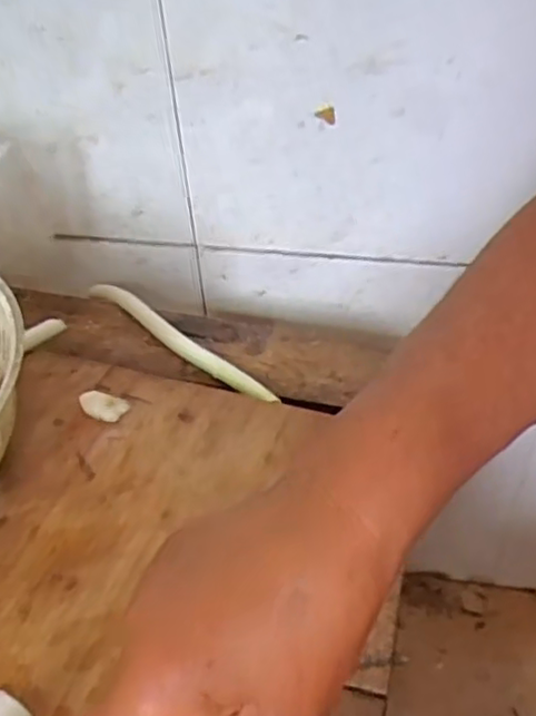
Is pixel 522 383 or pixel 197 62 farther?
pixel 197 62

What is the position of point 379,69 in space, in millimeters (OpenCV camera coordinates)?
(70, -180, 457)

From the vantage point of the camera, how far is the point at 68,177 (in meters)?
0.547

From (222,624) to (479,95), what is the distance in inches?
14.45

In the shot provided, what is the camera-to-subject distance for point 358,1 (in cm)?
43.3

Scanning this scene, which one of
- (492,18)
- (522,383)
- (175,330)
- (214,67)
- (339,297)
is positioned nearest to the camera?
(522,383)

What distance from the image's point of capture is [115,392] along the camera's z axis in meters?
0.484

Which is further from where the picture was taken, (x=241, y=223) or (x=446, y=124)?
(x=241, y=223)

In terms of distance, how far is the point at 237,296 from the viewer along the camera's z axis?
0.604m

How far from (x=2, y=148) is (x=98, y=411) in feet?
0.574

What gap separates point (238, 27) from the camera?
44.7cm

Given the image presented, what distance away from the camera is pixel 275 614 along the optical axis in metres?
0.234

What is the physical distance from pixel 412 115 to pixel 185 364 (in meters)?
0.229

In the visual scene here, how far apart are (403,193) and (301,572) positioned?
343mm

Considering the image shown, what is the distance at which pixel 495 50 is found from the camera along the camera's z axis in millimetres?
441

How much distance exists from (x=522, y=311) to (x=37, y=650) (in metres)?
0.279

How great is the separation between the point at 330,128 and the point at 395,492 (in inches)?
12.27

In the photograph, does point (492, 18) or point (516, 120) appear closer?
point (492, 18)

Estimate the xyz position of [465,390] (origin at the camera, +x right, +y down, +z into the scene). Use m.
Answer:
(0.069, 0.011, 0.256)

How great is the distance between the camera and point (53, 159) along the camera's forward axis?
54.0 cm

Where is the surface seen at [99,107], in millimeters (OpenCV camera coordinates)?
(-116, -172, 509)

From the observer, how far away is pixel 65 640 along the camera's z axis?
0.367 m

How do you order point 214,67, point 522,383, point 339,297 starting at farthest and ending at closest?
point 339,297, point 214,67, point 522,383
